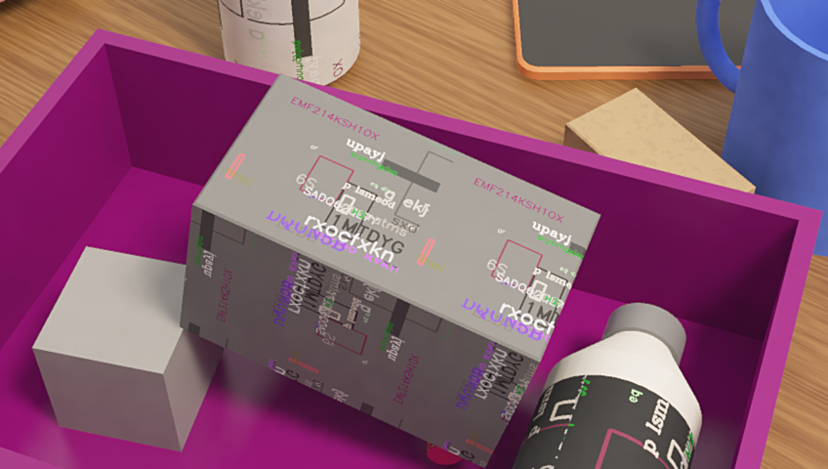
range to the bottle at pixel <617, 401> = 0.466 metres
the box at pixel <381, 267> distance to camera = 0.442 metres
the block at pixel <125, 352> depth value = 0.496 metres
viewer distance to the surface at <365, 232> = 0.448 metres
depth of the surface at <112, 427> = 0.525 metres
